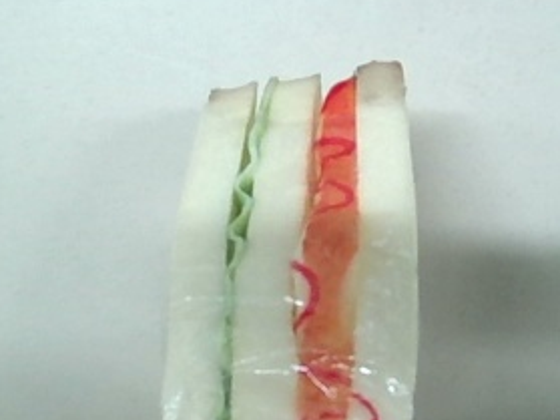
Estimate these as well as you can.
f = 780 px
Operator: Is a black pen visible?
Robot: no
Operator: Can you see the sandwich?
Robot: yes
